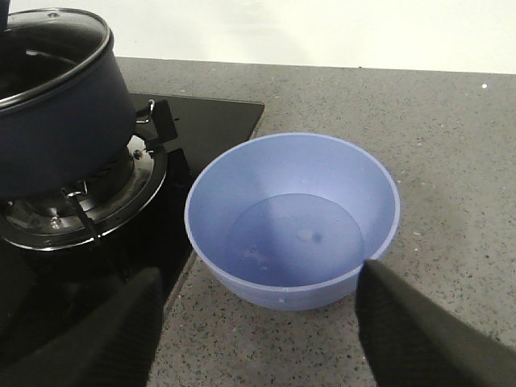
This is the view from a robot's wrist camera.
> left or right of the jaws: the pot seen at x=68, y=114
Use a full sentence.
With the gripper as reference, the pot sits to the left.
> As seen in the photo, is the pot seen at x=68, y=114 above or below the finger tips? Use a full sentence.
In the photo, the pot seen at x=68, y=114 is above the finger tips.
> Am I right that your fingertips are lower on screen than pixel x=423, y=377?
No.
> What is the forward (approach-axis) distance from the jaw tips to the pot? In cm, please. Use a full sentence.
Along the gripper's pointing direction, the pot lies ahead of the fingertips by 18.7 centimetres.
